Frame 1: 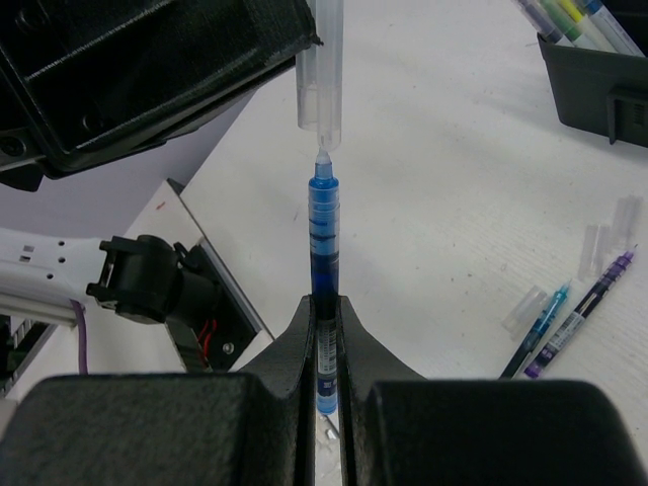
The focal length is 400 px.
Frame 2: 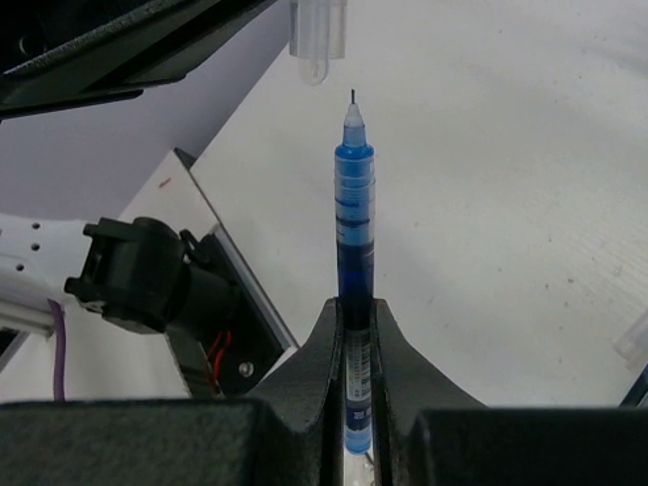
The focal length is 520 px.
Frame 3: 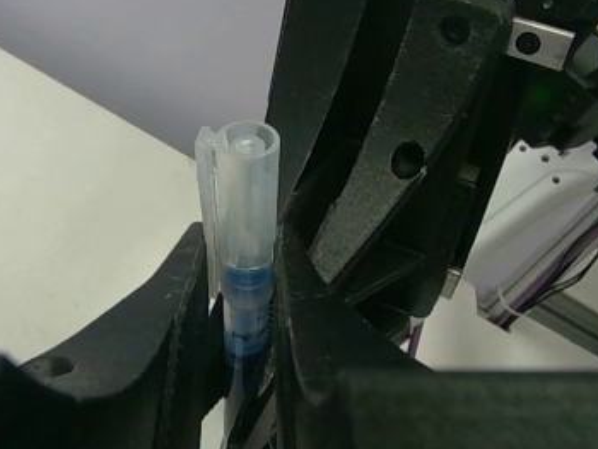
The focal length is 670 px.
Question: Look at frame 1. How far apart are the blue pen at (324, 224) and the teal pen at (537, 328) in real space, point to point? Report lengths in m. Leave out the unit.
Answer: 0.245

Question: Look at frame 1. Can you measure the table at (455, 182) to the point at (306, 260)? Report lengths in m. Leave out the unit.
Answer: 0.184

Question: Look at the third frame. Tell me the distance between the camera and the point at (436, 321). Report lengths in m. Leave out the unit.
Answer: 0.779

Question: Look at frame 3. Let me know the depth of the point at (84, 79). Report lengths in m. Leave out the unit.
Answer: 0.769

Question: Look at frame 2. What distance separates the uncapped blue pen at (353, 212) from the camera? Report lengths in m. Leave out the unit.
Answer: 0.122

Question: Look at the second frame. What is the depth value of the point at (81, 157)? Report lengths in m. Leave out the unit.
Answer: 0.673

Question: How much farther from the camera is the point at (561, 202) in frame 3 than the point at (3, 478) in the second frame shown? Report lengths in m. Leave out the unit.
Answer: 0.473

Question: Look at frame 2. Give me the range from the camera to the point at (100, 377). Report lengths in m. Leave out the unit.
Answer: 0.635

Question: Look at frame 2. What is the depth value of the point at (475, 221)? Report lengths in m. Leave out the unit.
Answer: 0.388

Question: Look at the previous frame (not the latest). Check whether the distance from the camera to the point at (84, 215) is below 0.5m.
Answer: no

